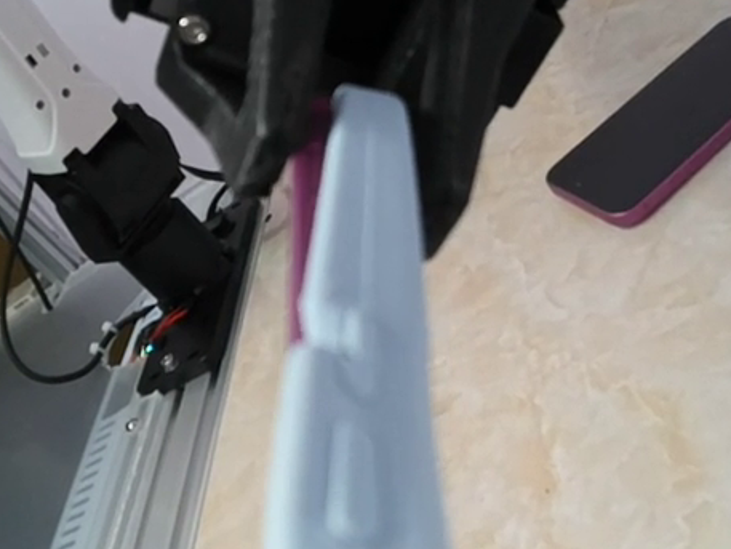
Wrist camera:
* **pixel <592, 56> depth:** 49.4 cm
* **pixel <453, 316> → pixel <403, 120> length:** 28.9 cm
* **pixel <403, 120> z-depth:** 11.4 cm
* **pixel <296, 530> z distance from camera:** 5.3 cm
* **pixel <699, 277> ↔ pixel <592, 56> distance:** 22.6 cm
* **pixel <115, 276> to pixel <296, 530> dist:** 72.5 cm
